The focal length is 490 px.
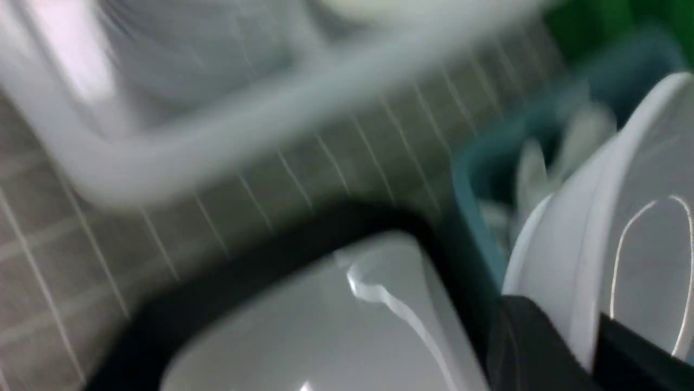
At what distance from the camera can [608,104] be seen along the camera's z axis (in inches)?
17.73

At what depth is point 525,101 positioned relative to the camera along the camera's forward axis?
52.9 centimetres

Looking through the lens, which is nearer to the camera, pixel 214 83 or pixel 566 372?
pixel 566 372

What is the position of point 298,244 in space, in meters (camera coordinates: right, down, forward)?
(-0.048, 0.032, 0.399)

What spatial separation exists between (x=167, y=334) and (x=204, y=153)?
0.542ft

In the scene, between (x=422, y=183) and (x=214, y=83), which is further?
(x=422, y=183)

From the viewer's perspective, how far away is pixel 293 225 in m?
0.403

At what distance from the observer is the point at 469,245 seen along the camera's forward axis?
37.6 centimetres

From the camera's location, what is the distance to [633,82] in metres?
0.451

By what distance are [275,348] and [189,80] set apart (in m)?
0.204

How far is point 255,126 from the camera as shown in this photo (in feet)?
0.849

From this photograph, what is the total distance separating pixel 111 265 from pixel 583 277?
33.8 cm

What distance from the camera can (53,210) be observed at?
345 millimetres

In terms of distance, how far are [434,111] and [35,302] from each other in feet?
1.196

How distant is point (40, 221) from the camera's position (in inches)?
13.40

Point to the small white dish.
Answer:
(646, 228)

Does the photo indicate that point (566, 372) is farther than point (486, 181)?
No

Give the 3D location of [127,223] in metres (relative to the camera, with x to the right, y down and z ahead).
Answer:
(-0.167, 0.014, 0.360)
